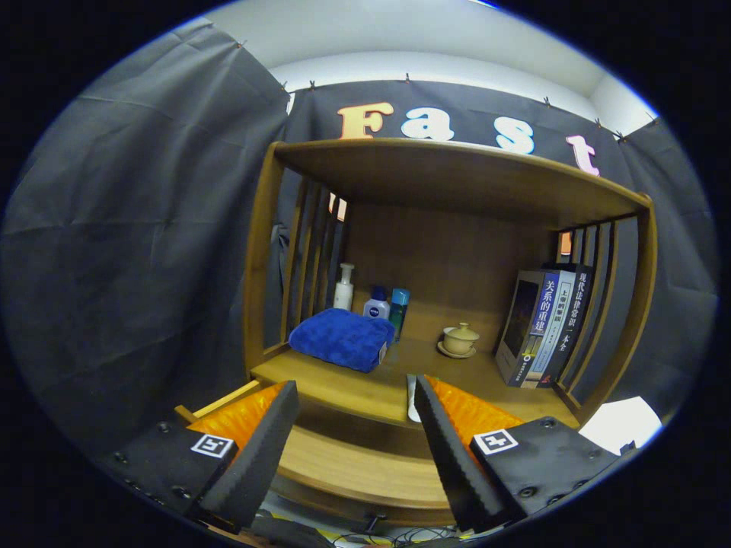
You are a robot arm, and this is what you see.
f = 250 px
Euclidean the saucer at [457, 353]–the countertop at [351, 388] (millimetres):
281
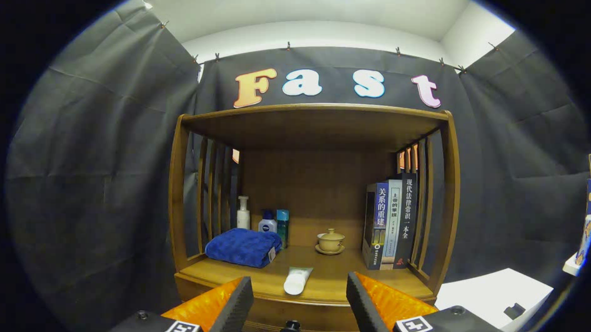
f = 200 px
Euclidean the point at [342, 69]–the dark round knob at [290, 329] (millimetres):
1430
